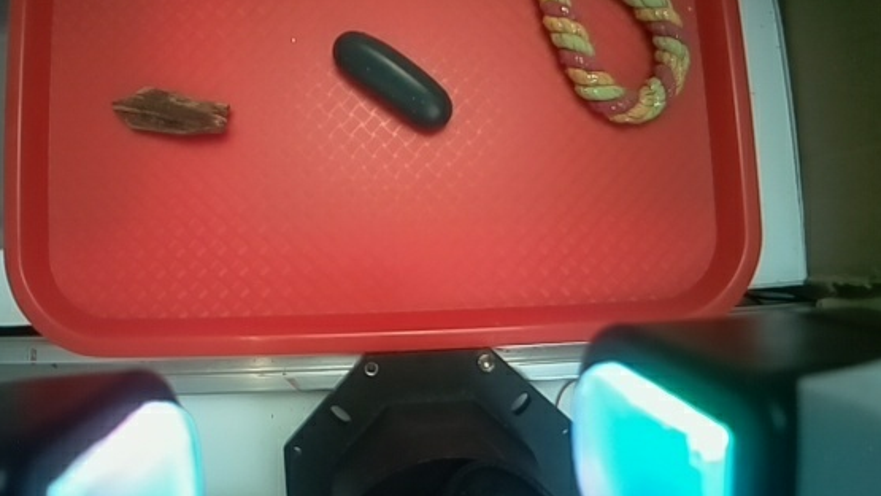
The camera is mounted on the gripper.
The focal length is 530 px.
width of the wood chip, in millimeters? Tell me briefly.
22 millimeters
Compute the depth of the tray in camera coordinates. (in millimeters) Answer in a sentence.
It's about 287 millimeters away.
